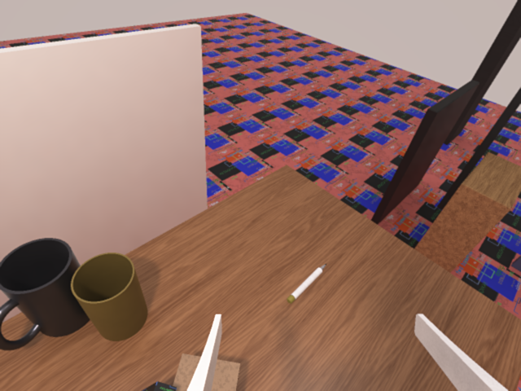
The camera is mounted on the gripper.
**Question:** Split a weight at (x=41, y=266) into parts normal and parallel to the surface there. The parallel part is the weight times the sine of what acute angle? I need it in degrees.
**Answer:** Around 90°

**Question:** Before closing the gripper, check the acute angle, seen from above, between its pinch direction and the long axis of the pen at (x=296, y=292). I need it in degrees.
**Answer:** Around 46°

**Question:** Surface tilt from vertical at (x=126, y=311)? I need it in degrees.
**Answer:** Around 0°

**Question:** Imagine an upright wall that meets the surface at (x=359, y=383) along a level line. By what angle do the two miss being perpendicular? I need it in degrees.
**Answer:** Around 0°

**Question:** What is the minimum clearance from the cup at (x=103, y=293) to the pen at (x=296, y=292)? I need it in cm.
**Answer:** Around 19 centimetres

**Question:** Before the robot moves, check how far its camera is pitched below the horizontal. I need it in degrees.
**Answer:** Around 43°

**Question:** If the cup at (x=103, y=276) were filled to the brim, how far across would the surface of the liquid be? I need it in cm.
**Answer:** Around 6 centimetres

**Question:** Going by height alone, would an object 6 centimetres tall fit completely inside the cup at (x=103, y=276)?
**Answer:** Yes

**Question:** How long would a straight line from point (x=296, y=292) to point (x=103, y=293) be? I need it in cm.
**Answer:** Around 26 centimetres

